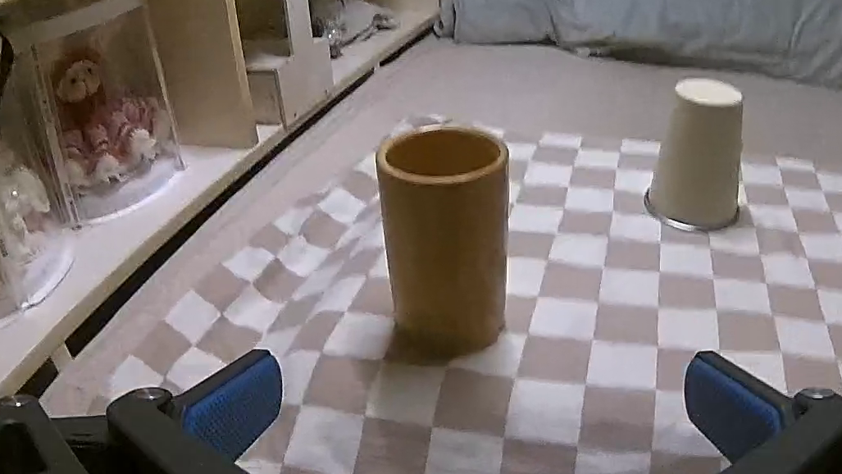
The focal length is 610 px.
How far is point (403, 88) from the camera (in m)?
0.914
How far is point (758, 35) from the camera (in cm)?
103.0
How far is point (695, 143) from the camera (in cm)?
45.1
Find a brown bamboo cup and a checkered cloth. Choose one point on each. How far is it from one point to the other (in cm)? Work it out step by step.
Brown bamboo cup: at (427, 264), depth: about 32.7 cm
Checkered cloth: at (559, 423), depth: about 31.9 cm
Difference in the image plane: about 11.3 cm
Depth difference = 32.7 - 31.9 = 0.8 cm
Total distance = sqrt(difference in the image plane^2 + depth difference^2) = sqrt(11.3^2 + 0.8^2) = 11.3 cm
